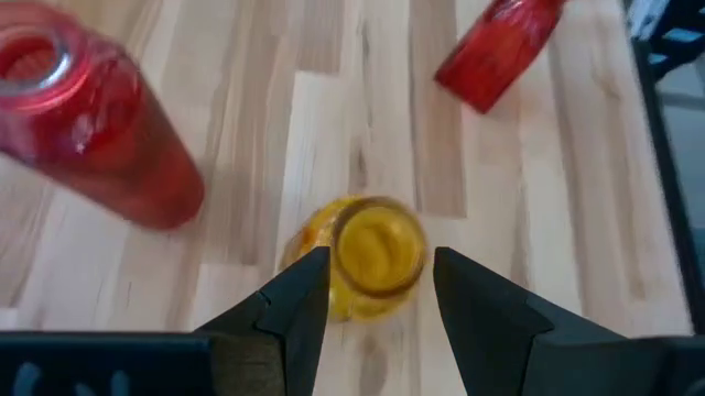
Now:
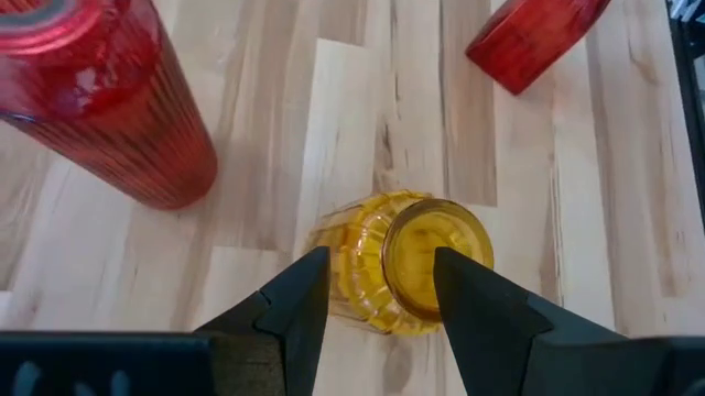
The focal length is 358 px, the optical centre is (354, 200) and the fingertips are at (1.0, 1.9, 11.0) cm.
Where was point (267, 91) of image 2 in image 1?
[249, 121]
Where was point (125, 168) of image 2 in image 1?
[119, 198]
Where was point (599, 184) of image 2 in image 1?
[566, 194]
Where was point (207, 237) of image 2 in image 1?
[195, 253]
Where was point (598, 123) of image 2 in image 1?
[564, 137]
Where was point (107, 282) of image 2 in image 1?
[104, 297]
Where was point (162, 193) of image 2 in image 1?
[153, 216]
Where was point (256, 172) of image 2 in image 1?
[240, 194]
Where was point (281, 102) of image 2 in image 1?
[262, 130]
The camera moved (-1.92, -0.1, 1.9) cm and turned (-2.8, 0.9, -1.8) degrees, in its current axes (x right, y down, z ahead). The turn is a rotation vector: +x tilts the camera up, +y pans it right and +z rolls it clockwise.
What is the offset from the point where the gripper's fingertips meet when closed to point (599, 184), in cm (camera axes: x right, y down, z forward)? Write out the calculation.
Match in image 1: (566, 194)
Lens distortion: small
With the camera's turn undone = (566, 194) rotated by (2.8, -0.9, 1.8) degrees = (559, 183)
Shift in x = 559 − 599 = -40 px
Pixels from centre = 559 − 354 = 205 px
Depth = (focal length × move right − pixels from centre × move ahead) ÷ shift = (358 × (-1.92) − 205 × 1.9) ÷ (-40) = (-687.36 − 389.5) ÷ (-40) = -1076.86 ÷ (-40) = 26.9 cm
Right of the camera ≈ 18.6 cm
Down from the camera ≈ -1.3 cm
From the fingertips = (right, down, depth) − fingertips = (18.6, -1.3, 26.9) − (1.0, 1.9, 11.0) = (17.6, -3.2, 15.9) cm
Between the fingers? no
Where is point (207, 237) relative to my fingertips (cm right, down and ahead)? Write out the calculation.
Match in image 1: (195, 253)
Lens distortion: small
With the camera's turn undone = (195, 253) rotated by (2.8, -0.9, 1.8) degrees = (188, 230)
Shift in x = 188 − 207 = -19 px
Pixels from centre = 188 − 354 = -166 px
Depth = (focal length × move right − pixels from centre × move ahead) ÷ shift = (358 × (-1.92) − (-166) × 1.9) ÷ (-19) = (-687.36 − (-315.4)) ÷ (-19) = -371.96 ÷ (-19) = 19.6 cm
Right of the camera = (x − centre x) × depth ÷ focal length = (207 − 354) × 19.6 ÷ 358 = -8.0 cm
Down from the camera = (y − centre y) × depth ÷ focal length = (237 − 200) × 19.6 ÷ 358 = 2.0 cm
From the fingertips = (right, down, depth) − fingertips = (-8.0, 2.0, 19.6) − (1.0, 1.9, 11.0) = (-9.0, 0.1, 8.6) cm
Between the fingers? no
